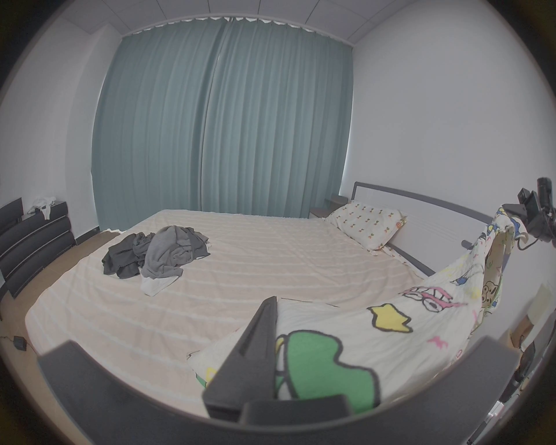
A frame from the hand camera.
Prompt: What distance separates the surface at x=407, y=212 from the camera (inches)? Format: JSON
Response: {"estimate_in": 34.7}

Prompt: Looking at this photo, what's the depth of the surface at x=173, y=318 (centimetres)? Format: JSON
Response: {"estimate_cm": 34.1}

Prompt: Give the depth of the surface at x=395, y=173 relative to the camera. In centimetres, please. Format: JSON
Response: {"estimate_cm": 101.1}

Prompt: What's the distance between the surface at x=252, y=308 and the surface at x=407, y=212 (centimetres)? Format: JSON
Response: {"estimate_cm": 117.8}

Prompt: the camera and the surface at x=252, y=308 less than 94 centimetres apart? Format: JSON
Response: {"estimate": true}

